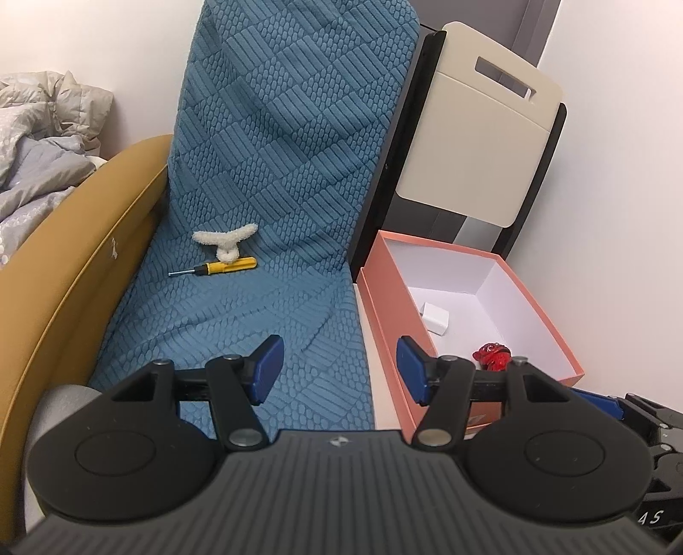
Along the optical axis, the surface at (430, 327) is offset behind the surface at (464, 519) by fifty-two centimetres.
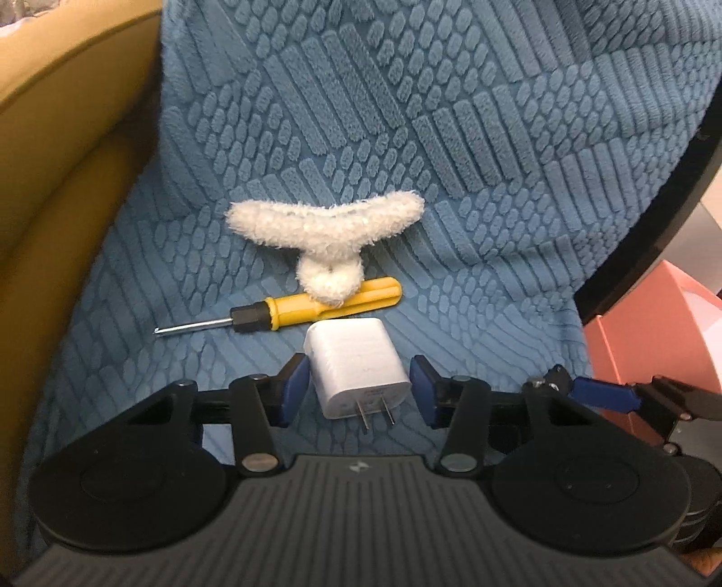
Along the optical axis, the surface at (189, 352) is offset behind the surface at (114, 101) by six centimetres.
